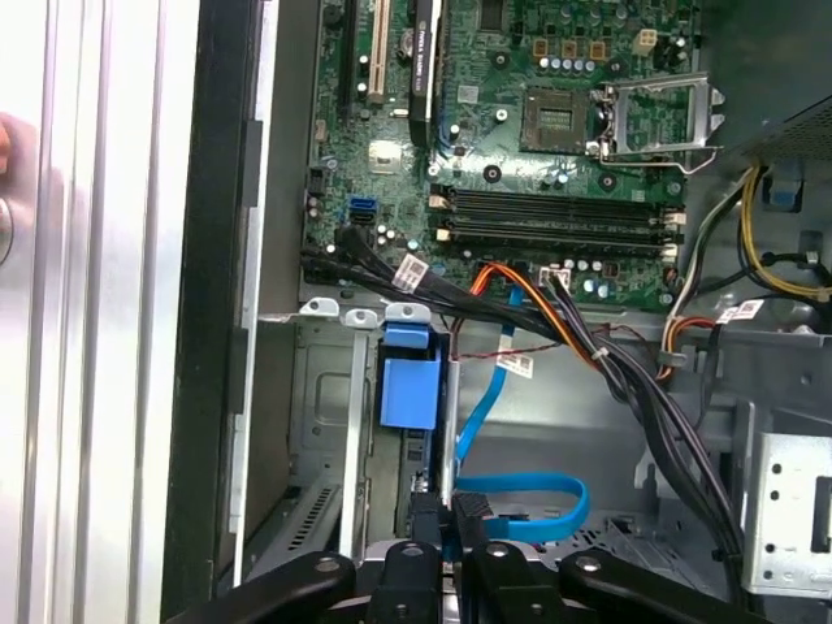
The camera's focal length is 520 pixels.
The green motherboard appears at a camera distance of 33.6 cm.
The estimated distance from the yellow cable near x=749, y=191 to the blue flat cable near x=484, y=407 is 21.1 cm.
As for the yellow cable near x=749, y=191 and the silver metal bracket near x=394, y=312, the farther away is the yellow cable.
